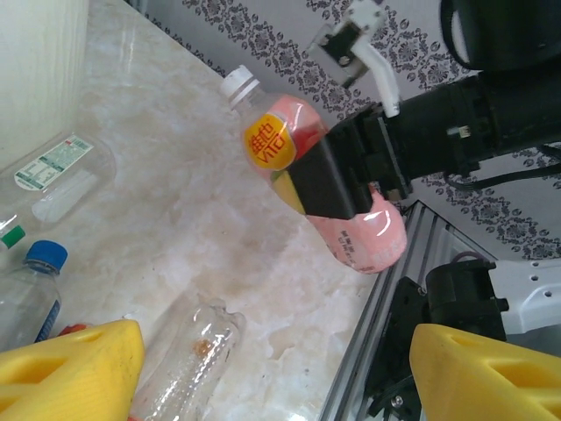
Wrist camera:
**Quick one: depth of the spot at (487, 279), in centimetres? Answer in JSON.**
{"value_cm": 36}

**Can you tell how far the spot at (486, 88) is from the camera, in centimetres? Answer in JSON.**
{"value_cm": 20}

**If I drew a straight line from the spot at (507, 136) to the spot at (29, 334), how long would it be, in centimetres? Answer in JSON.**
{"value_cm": 37}

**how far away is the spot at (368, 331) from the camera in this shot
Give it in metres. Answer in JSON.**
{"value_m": 0.45}

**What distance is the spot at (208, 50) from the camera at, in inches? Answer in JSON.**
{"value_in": 29}

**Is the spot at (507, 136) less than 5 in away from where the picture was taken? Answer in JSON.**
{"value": false}

